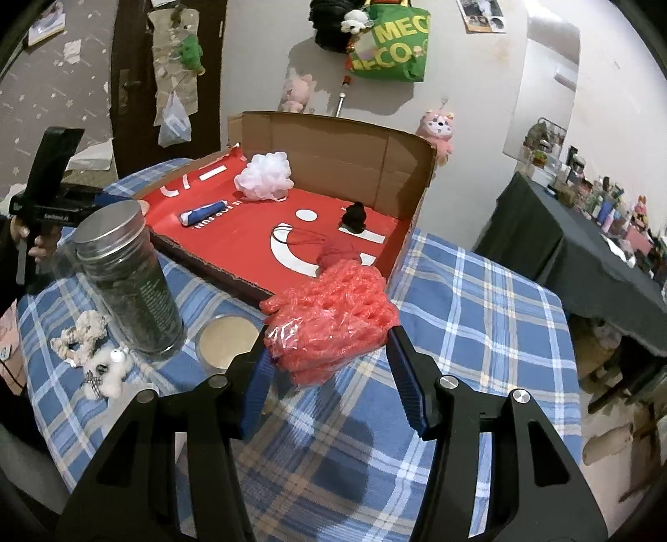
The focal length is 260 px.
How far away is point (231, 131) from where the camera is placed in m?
0.41

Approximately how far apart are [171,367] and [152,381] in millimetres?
23

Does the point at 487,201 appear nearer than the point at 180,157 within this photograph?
Yes

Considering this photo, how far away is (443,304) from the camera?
10.52 inches

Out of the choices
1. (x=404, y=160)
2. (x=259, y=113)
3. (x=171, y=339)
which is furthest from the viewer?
(x=259, y=113)

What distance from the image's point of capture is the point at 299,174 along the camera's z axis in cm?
43.4

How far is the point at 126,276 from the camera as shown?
0.411 ft

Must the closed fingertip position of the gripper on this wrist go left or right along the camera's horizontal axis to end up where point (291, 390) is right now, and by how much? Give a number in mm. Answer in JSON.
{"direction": "left", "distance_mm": 32}

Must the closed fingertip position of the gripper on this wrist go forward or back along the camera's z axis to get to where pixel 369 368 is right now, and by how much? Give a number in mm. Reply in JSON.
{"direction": "forward", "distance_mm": 74}

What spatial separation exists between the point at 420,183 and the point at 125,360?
16.41 inches

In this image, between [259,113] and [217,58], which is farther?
[217,58]

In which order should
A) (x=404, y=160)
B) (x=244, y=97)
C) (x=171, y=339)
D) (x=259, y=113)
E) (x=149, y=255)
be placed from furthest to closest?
(x=244, y=97), (x=259, y=113), (x=404, y=160), (x=171, y=339), (x=149, y=255)

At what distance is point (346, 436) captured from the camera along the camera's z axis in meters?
0.15

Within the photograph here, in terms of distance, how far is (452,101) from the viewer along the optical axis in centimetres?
90.5

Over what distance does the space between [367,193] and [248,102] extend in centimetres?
144.8

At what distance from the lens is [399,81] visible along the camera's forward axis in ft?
2.87

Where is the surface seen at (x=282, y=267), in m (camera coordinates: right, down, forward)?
(-0.055, 0.002, 0.284)

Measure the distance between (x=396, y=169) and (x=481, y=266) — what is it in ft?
0.63

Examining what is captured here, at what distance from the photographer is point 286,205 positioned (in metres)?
0.40

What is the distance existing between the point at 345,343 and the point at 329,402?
0.11m

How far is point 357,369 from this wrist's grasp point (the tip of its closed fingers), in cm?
8.9

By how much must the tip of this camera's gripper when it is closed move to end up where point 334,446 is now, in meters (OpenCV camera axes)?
(0.001, 0.090, 0.019)

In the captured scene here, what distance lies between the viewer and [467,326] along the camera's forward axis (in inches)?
9.64

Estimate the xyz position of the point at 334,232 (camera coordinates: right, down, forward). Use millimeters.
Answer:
(5, -47, 355)

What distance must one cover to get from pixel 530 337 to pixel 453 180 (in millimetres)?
1086

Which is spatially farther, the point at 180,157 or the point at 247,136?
the point at 180,157

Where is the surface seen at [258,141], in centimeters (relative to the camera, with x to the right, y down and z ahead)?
(-13.6, -23.2, 42.7)
